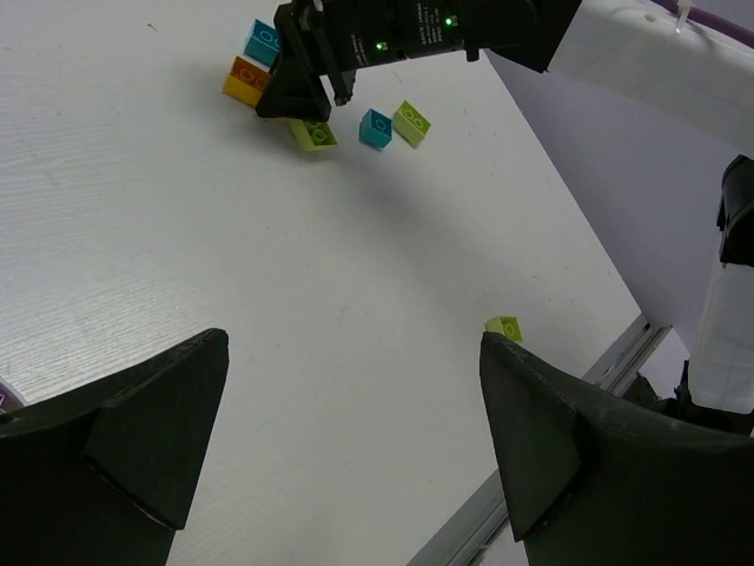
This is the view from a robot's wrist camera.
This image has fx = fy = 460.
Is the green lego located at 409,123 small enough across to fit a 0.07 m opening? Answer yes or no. yes
